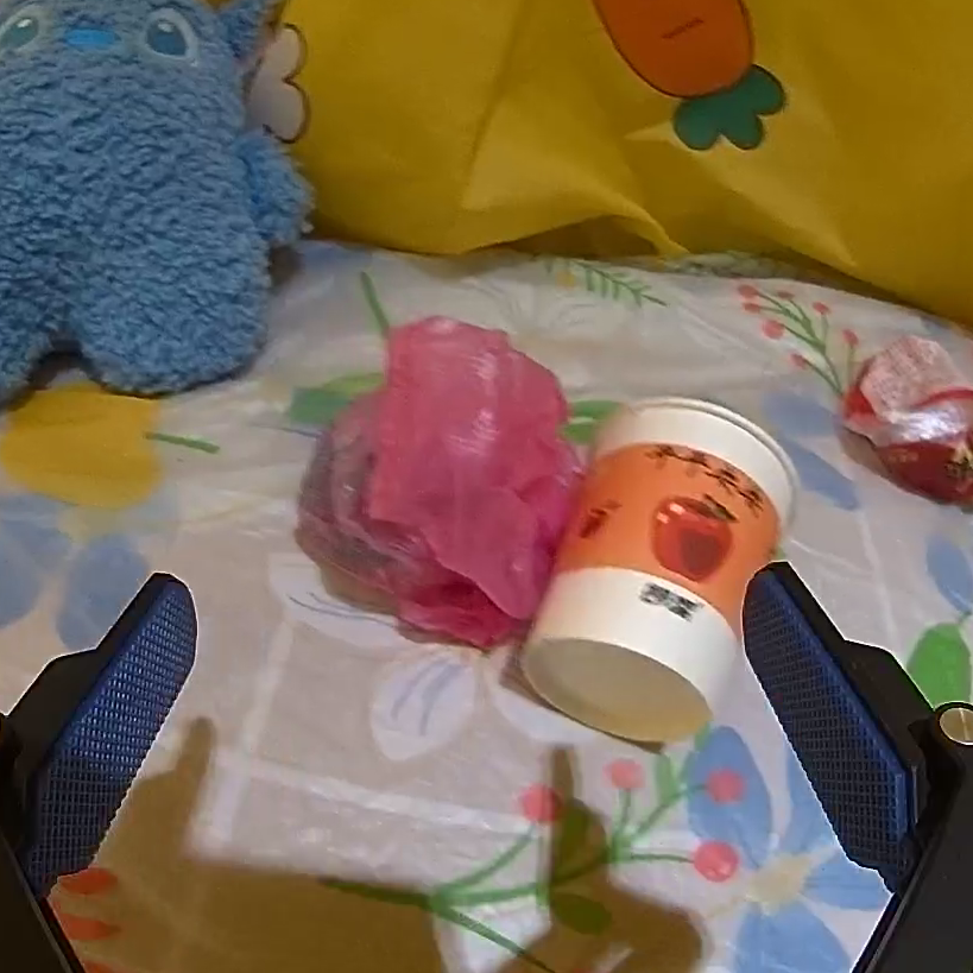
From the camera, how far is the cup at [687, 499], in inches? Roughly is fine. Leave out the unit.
7
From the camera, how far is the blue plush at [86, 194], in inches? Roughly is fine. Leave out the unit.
9
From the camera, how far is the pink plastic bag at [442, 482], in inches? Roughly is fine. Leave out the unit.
7
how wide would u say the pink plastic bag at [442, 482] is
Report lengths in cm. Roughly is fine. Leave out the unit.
7
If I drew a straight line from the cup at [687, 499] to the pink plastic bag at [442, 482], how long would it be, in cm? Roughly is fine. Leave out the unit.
7
